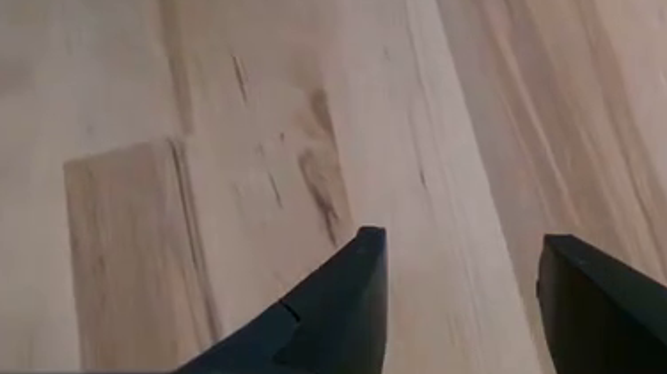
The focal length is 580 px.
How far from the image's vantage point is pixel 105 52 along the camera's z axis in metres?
0.207

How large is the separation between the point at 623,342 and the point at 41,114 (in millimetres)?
195

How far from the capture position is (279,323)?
0.071m

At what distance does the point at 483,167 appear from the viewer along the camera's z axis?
0.179 m

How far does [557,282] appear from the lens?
89 mm

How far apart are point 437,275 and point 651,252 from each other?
6.7 centimetres

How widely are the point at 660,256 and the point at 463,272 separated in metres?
0.061

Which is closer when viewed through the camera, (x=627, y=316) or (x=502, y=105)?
(x=627, y=316)

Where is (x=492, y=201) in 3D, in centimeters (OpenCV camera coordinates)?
(5.0, 0.5, 17.7)

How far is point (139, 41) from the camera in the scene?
0.674ft

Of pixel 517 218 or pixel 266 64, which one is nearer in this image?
pixel 517 218

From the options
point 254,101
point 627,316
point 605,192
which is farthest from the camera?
point 254,101

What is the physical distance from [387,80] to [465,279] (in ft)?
0.227

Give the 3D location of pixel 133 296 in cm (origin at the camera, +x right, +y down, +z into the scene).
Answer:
(-6.0, 3.3, 18.8)

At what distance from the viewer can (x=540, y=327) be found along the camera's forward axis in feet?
0.549

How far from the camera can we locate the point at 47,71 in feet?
0.682

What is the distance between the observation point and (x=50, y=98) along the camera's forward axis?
206 millimetres

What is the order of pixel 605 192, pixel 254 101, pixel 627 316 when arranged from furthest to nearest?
pixel 254 101
pixel 605 192
pixel 627 316

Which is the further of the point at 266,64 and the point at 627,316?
the point at 266,64

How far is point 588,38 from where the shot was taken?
0.182 metres

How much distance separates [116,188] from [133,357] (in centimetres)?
5.3

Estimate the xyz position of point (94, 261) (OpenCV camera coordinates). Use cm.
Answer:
(-7.3, 2.3, 19.2)
